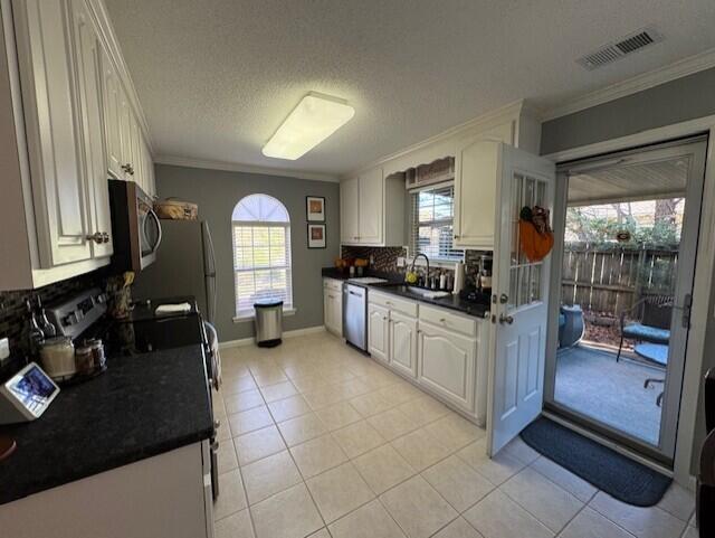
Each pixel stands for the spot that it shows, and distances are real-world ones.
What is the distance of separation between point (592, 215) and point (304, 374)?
294 centimetres

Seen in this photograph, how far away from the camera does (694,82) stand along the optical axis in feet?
5.22

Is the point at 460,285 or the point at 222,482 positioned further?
the point at 460,285

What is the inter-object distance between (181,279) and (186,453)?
2195mm

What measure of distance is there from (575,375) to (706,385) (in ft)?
6.20

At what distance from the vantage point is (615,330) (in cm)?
232

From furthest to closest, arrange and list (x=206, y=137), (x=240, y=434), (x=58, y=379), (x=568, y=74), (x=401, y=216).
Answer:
(x=401, y=216), (x=206, y=137), (x=240, y=434), (x=568, y=74), (x=58, y=379)

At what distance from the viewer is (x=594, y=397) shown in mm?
2406

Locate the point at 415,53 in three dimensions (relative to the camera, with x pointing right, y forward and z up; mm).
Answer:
(297, 1541, 1113)

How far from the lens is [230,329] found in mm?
3973

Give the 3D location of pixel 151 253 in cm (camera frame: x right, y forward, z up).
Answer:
(-119, 172, 9)

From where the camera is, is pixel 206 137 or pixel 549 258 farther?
pixel 206 137

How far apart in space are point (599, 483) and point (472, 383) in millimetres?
856

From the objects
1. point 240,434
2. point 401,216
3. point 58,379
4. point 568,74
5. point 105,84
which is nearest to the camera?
point 58,379

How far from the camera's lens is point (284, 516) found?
1.56 metres

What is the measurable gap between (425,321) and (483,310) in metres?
0.59

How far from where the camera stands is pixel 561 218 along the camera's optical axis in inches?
90.1

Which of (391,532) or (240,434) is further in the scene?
(240,434)

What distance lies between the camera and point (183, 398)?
106 cm

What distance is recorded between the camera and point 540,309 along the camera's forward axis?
2246mm

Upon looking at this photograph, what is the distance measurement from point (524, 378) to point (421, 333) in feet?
2.86

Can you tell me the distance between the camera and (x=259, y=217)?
4.09m

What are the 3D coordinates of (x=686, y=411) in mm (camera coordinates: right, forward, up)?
(1889, 1714, -815)
